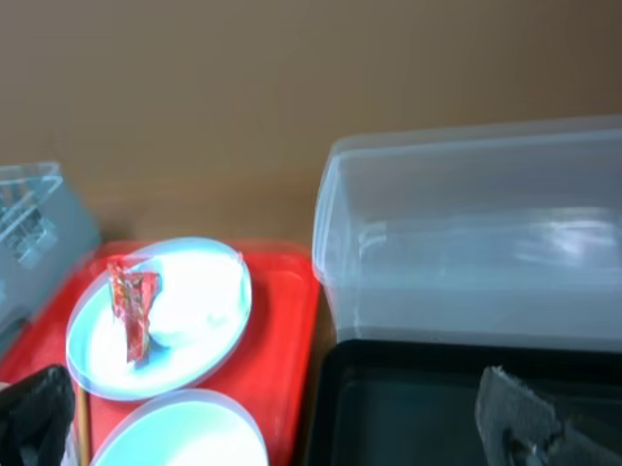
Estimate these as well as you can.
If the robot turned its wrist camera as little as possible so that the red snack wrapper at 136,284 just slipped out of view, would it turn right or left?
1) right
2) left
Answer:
1
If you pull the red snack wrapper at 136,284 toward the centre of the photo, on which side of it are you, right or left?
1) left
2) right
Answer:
2
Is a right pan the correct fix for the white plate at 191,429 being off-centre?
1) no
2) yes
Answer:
1
